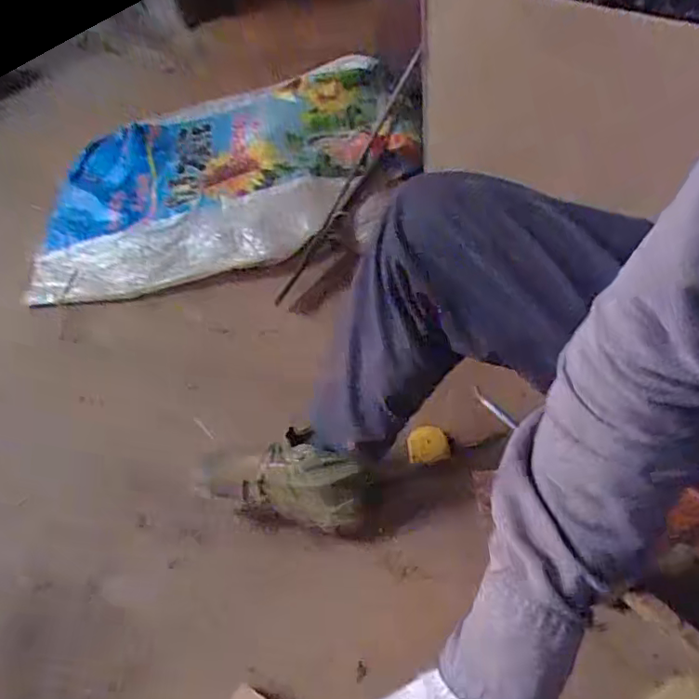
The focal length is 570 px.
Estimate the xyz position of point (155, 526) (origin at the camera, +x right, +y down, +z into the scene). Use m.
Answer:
(-0.282, 0.258, 0.827)

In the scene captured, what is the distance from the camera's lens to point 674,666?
562 millimetres

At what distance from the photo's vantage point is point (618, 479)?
29.8 cm

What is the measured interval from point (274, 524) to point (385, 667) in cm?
22.8

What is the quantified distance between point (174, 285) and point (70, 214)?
308 mm

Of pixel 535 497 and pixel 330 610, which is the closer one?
pixel 535 497

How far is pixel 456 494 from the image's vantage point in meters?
0.765

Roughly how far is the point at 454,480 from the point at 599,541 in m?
0.477

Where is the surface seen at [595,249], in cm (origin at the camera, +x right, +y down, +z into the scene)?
(20.1, -8.2, 46.4)

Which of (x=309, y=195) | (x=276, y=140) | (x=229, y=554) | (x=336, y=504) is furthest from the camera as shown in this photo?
(x=276, y=140)

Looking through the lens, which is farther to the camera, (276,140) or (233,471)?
(276,140)

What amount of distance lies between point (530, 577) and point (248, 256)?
2.858 ft

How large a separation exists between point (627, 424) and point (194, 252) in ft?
3.045

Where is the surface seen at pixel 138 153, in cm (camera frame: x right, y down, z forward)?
(-47.0, -43.7, 127.0)

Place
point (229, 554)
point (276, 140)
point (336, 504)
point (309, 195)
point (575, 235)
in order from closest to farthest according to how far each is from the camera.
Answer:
point (575, 235) → point (336, 504) → point (229, 554) → point (309, 195) → point (276, 140)

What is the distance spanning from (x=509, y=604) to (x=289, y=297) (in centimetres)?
82.8

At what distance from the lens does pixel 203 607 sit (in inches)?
31.45

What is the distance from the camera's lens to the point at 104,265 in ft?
3.748

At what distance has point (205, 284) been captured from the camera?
1099 millimetres

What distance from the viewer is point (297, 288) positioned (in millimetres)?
1066

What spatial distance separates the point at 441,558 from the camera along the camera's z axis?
2.449 ft

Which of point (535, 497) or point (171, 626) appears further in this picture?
point (171, 626)

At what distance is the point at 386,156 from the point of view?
1094 mm
